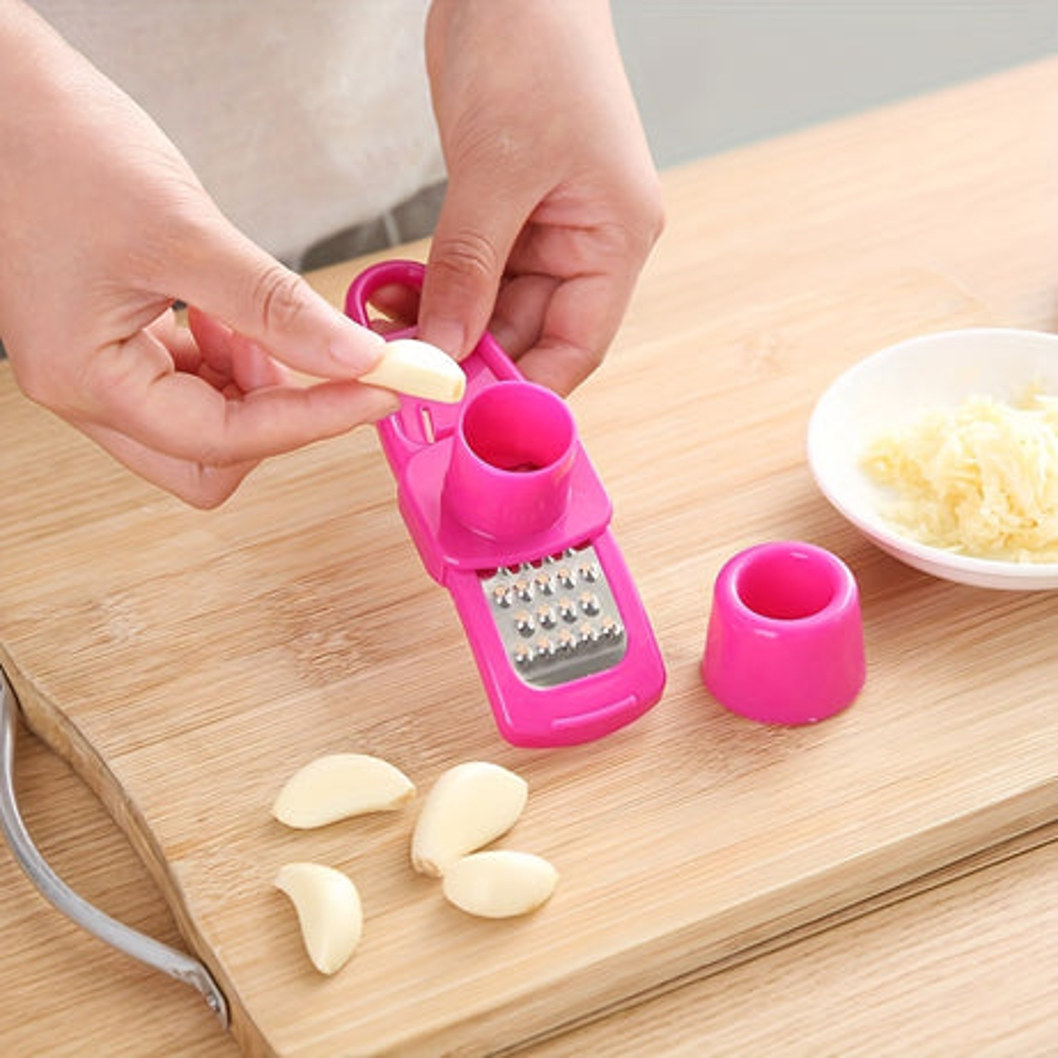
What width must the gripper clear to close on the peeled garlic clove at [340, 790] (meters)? 0.014 meters.
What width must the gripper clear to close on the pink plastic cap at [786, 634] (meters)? 0.040 meters.
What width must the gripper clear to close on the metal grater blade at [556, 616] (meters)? 0.030 meters.
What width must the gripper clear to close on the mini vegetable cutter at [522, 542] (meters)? 0.043 meters.
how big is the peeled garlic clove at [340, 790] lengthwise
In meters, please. 0.030 meters.
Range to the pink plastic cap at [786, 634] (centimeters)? 52.0 centimeters.
